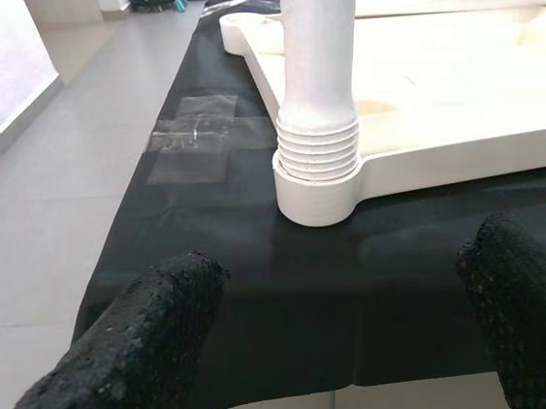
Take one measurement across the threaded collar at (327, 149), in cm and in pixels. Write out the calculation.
Physical span ≈ 4.5 cm
Endpoints: (278, 151), (356, 149)
Apparent span = sqrt((356 - 278)^2 + (151 - 149)^2) = 78 px
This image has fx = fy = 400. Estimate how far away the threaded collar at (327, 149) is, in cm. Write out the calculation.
Distance from the camera = focal length * physical span / apparent span = 400 * 4.5 / 78 = 23.1 cm
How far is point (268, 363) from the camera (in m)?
0.244
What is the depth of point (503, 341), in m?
0.081
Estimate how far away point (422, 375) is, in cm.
26.0
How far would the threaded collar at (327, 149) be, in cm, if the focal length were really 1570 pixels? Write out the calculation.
Distance from the camera = focal length * physical span / apparent span = 1570 * 4.5 / 78 = 90.6 cm
